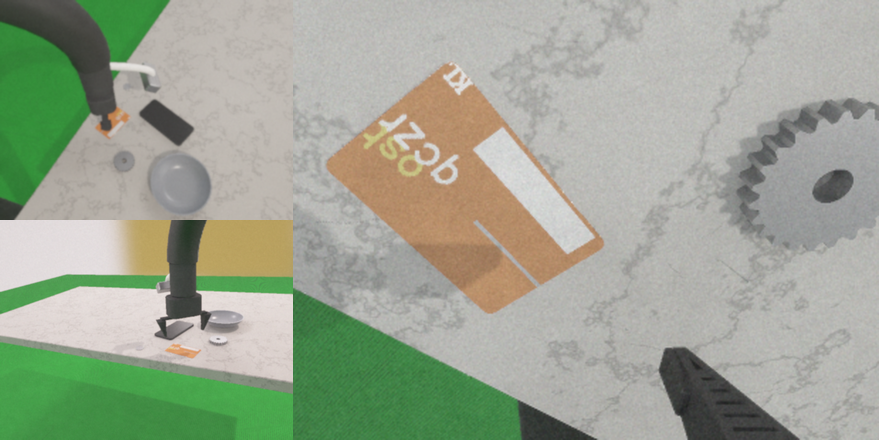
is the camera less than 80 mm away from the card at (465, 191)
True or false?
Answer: False
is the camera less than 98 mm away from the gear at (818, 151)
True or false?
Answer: False
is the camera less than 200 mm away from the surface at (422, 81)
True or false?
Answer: True
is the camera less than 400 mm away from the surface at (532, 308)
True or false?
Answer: True
